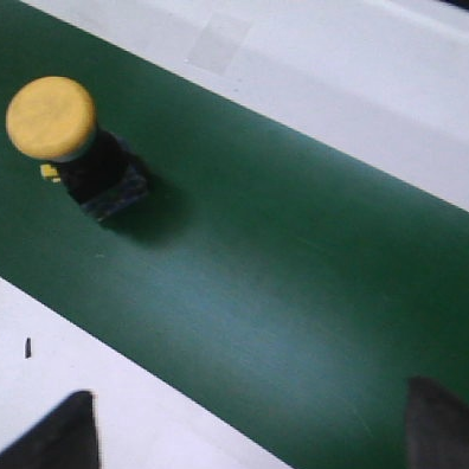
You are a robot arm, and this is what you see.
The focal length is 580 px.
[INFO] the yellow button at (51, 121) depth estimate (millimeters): 236
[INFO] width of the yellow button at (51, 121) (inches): 1.4
